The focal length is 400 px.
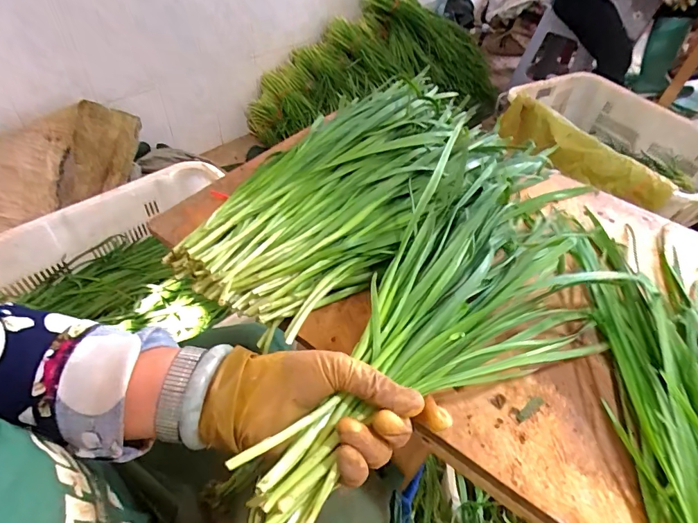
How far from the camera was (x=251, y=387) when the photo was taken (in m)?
0.262

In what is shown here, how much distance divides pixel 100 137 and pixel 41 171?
20.2 cm

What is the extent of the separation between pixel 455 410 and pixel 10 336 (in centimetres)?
33.3

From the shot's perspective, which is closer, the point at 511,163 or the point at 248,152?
the point at 511,163

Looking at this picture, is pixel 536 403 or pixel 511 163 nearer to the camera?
pixel 536 403

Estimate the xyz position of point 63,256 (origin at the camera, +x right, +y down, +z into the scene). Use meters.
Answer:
(-0.599, -0.010, 0.837)

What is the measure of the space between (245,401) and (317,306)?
0.150 m

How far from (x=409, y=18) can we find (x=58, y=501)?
5.513 feet

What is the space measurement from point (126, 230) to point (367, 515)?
0.792 meters

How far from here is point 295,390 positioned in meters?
0.262

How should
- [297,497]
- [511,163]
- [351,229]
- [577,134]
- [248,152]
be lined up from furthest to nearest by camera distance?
[248,152] > [577,134] > [511,163] > [351,229] > [297,497]

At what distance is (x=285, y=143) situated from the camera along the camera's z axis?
56.9 centimetres

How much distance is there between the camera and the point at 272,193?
0.429 metres

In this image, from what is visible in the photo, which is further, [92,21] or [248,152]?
[248,152]

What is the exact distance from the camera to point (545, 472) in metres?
0.318

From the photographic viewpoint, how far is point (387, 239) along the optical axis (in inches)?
16.88

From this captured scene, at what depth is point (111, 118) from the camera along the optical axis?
3.587 ft

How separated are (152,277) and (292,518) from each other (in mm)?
711

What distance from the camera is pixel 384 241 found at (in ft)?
1.396

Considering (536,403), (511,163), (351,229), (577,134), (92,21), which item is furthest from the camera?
(577,134)

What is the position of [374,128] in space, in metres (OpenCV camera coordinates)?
(0.033, -0.170, 0.512)

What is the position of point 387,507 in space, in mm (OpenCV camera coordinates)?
(41, 267, 440)

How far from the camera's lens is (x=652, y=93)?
1773 millimetres
